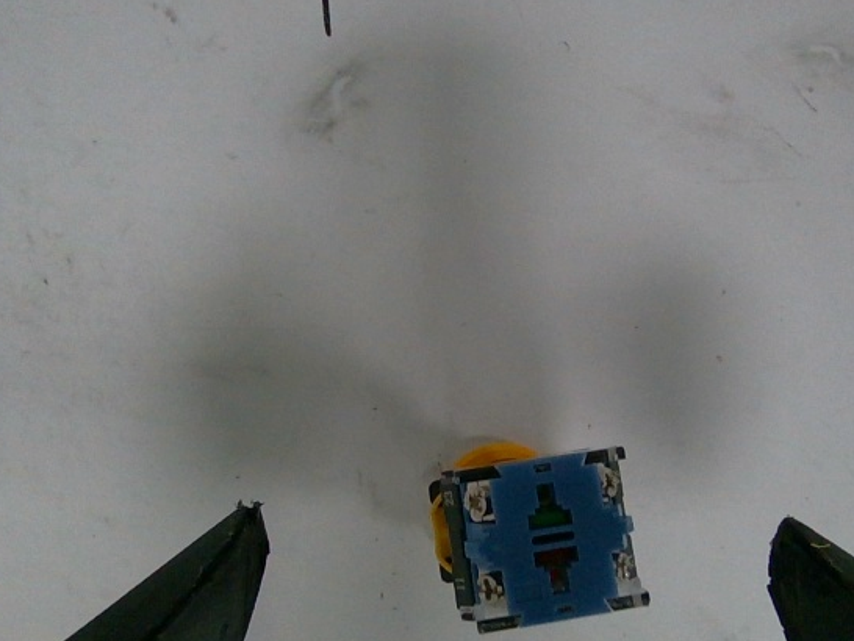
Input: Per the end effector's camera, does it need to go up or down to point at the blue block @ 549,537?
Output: down
